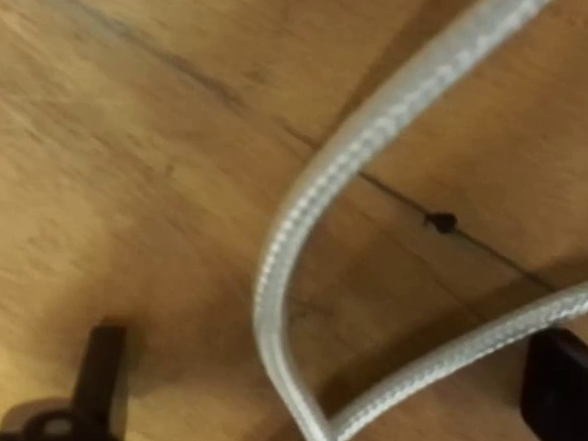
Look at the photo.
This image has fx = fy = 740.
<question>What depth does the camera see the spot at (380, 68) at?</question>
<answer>The distance between the lens and the spot at (380, 68) is 147 millimeters.</answer>
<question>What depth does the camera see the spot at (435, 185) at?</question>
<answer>The distance between the lens and the spot at (435, 185) is 154 millimeters.</answer>
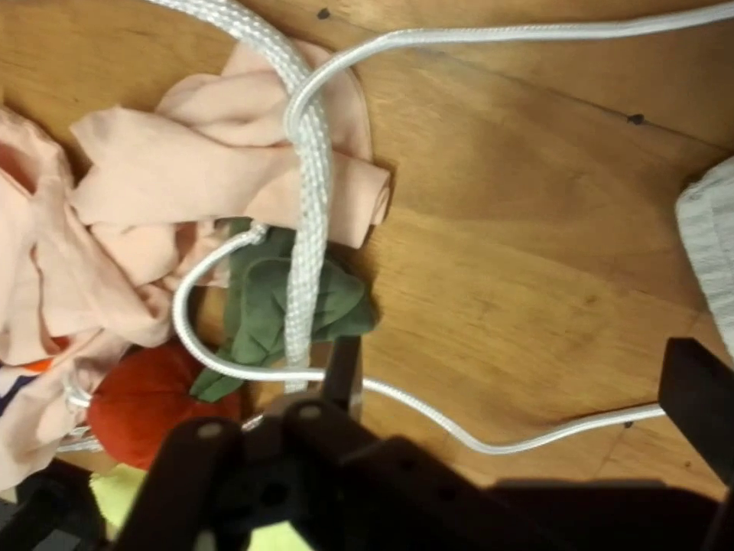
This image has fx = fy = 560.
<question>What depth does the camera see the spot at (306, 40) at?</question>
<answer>The distance between the lens and the spot at (306, 40) is 260 millimeters.</answer>
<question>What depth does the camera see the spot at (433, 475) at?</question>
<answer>The distance between the lens and the spot at (433, 475) is 88 millimeters.</answer>
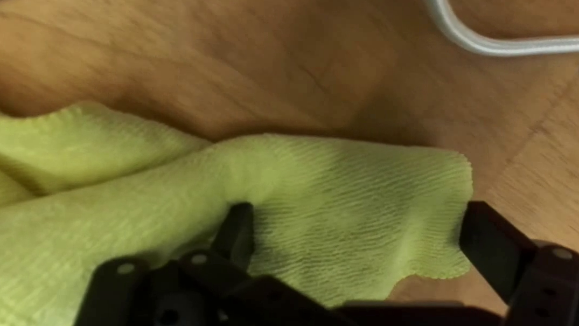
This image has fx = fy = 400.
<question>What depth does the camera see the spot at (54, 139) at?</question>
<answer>The distance between the lens and the spot at (54, 139) is 125 millimeters.</answer>
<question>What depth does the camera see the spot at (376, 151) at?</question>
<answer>The distance between the lens and the spot at (376, 151) is 149 millimeters.</answer>
